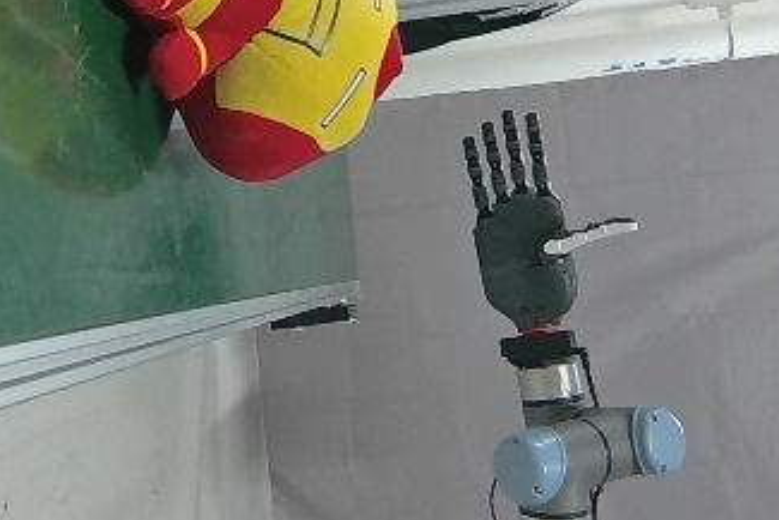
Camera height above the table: 5 inches
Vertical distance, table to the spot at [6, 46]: 0 inches
